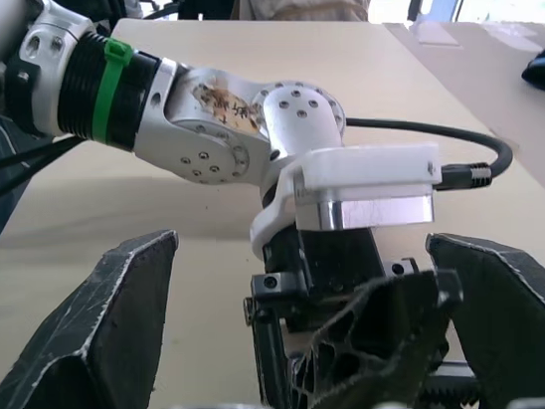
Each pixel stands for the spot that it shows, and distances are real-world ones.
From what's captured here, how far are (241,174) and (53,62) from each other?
0.112 m

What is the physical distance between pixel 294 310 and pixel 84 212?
198 millimetres

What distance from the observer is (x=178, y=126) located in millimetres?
212

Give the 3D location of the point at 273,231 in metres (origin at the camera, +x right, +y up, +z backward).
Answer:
(0.001, -0.012, -0.175)

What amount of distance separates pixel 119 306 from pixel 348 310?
4.2cm

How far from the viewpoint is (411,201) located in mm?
139

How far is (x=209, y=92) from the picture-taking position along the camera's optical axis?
0.223 metres

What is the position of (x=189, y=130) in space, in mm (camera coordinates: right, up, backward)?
(-45, 40, -213)

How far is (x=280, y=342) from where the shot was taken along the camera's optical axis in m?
0.143

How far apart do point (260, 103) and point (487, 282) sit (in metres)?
0.179

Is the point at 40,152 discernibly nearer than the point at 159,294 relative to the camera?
No

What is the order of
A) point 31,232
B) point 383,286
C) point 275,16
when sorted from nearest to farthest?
point 383,286 < point 31,232 < point 275,16

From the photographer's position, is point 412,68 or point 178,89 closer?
point 178,89

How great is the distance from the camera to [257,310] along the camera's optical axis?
0.478 feet

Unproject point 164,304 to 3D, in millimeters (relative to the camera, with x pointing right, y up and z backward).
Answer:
(-25, -23, -93)

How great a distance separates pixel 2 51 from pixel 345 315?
0.207 m

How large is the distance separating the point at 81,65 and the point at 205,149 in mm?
76

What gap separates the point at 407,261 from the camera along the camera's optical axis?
169 millimetres

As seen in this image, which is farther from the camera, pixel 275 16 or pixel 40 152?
pixel 275 16

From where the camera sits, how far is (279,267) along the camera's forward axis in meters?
0.170

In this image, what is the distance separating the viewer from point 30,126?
0.212 metres

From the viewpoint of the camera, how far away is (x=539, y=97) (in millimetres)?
466

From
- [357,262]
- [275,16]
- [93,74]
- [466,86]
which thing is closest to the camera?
[357,262]
